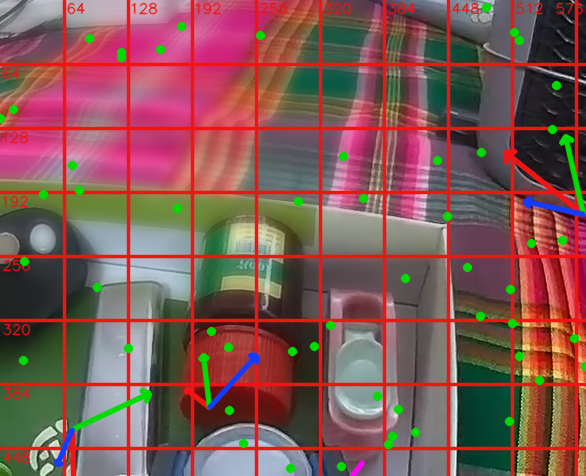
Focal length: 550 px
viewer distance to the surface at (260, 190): 9 inches
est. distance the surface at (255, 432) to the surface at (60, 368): 3 inches
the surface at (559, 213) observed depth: 8 inches
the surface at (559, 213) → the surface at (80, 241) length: 7 inches
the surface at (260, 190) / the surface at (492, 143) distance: 4 inches
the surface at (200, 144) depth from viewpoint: 9 inches
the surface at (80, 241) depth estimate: 7 inches
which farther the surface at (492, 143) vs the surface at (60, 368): the surface at (492, 143)
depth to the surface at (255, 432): 4 inches
